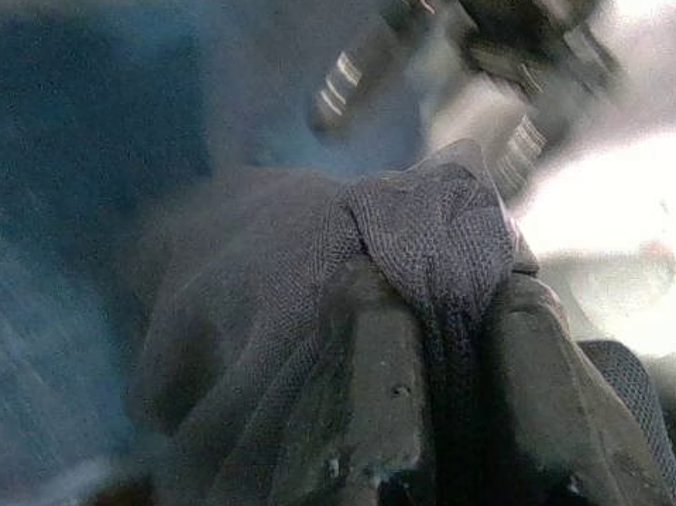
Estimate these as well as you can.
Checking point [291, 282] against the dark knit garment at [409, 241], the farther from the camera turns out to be point [291, 282].
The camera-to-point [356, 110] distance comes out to 10.5 in.
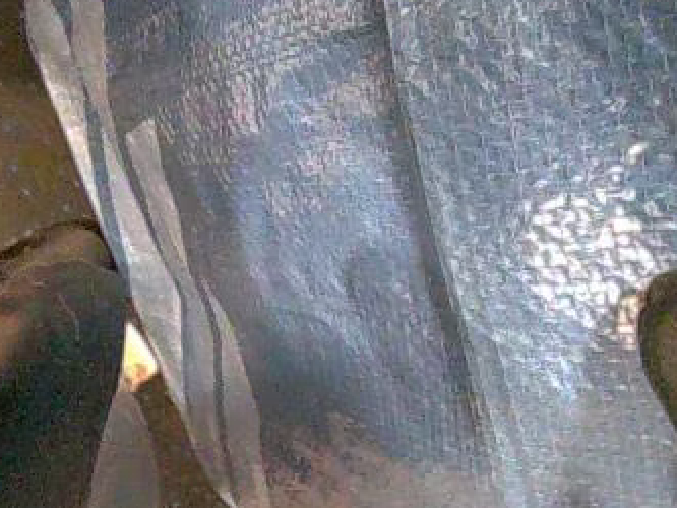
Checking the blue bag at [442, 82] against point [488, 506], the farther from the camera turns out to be point [488, 506].
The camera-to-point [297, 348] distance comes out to 7.9 in.
